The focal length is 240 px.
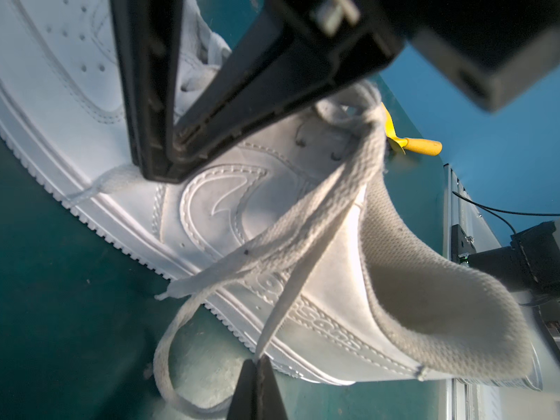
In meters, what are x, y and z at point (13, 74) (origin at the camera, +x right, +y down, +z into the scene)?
(-0.111, -0.053, 0.090)

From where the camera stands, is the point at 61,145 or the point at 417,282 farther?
the point at 417,282

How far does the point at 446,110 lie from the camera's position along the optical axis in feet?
1.797

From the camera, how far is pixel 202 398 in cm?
11.4

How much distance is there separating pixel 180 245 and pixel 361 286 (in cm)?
7.6

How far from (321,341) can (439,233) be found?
40.1cm

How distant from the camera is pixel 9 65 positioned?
0.090 m

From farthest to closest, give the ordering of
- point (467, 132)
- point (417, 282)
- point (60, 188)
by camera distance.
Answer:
point (467, 132) > point (417, 282) > point (60, 188)

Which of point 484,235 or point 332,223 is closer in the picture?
point 332,223

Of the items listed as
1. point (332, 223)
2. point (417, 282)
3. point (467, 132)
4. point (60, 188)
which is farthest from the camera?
point (467, 132)

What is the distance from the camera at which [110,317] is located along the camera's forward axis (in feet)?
0.334

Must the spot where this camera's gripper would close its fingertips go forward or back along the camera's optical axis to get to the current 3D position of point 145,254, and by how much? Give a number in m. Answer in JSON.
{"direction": "forward", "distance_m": 0.020}

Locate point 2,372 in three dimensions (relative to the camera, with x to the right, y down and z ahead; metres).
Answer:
(-0.105, 0.057, 0.075)

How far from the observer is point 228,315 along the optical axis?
0.124m

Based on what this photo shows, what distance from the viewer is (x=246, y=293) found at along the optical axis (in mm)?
105

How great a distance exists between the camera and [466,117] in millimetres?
545

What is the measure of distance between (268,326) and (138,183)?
0.257ft

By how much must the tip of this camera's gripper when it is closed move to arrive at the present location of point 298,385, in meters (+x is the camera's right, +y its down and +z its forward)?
(0.022, 0.052, 0.060)

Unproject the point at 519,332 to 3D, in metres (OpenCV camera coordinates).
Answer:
(0.093, 0.045, 0.100)

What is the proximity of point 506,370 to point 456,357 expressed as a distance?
16mm

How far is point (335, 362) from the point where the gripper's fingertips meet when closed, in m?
0.041

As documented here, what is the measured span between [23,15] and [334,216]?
0.144 m

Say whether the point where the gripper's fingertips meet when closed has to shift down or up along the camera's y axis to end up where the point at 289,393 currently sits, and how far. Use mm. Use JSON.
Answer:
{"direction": "down", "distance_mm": 53}

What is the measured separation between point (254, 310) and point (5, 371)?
9.9 cm

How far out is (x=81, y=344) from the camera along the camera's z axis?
0.302 feet

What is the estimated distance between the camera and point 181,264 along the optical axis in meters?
0.108

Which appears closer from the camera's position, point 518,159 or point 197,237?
point 197,237
